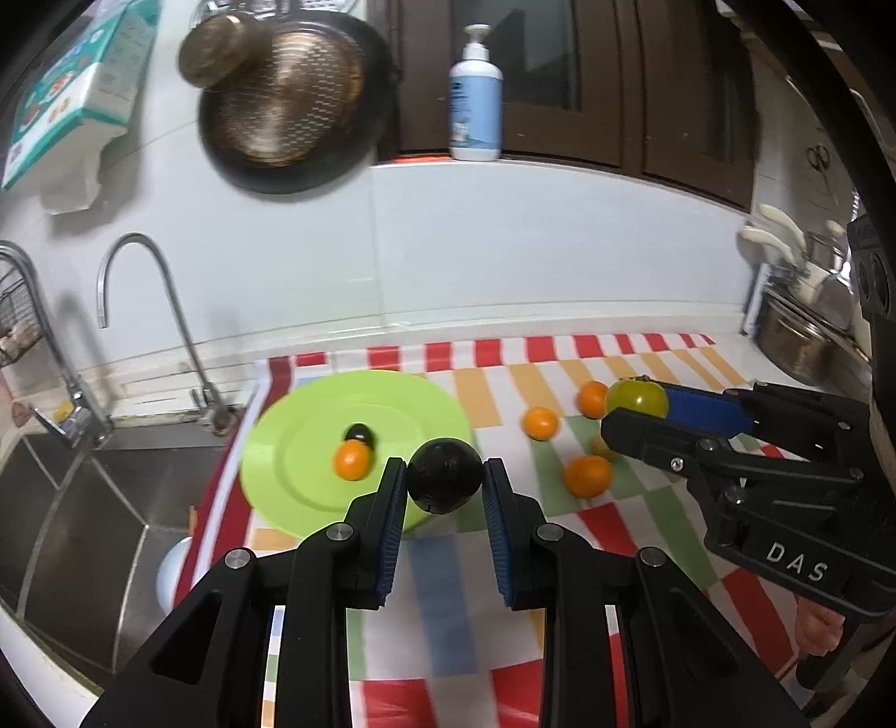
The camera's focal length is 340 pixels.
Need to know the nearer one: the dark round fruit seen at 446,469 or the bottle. The dark round fruit.
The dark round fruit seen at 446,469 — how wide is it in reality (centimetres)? 2.8 centimeters.
